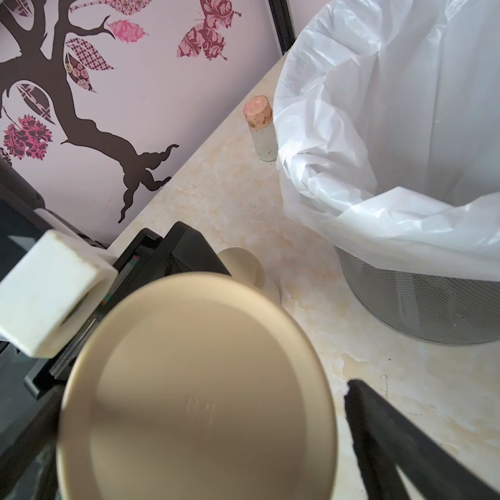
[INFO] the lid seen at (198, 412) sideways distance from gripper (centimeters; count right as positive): -0.4
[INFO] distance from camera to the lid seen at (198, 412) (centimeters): 8.3
